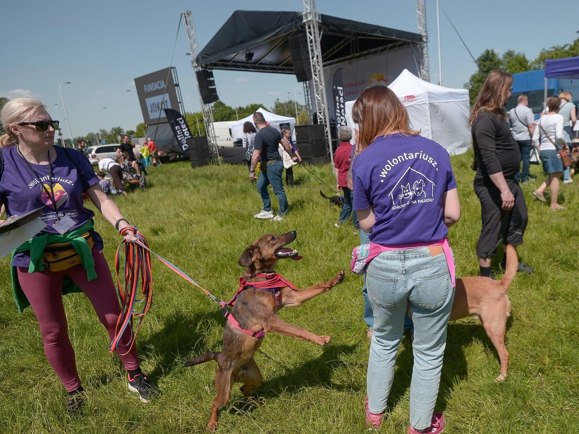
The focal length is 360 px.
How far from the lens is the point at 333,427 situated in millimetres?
2309

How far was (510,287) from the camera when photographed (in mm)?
3760

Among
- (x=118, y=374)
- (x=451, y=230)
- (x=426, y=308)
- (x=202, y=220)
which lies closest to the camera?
(x=426, y=308)

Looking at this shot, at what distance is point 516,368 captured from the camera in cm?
271

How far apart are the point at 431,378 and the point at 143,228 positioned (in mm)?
6446

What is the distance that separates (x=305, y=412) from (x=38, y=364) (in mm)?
2596

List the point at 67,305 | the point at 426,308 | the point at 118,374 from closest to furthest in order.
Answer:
the point at 426,308 < the point at 118,374 < the point at 67,305

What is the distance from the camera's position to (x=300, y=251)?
16.9 feet

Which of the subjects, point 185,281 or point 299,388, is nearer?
point 299,388

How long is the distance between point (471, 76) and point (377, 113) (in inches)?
2549

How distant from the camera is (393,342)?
2060 millimetres

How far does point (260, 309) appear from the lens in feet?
8.71

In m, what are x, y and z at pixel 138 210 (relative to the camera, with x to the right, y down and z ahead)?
(-3.70, -0.17, 9.01)

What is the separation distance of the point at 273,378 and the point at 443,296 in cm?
172

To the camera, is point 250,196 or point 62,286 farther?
point 250,196

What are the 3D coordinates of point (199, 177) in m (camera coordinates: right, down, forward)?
(-3.42, -1.52, 13.94)

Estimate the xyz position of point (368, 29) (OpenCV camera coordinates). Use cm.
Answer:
(329, -783, 1515)

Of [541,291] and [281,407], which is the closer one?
[281,407]

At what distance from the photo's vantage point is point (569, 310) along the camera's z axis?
3258mm

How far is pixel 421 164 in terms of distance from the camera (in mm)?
1770

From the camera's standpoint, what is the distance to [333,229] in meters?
5.90

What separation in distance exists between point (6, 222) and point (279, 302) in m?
1.77

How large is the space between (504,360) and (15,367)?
4189mm
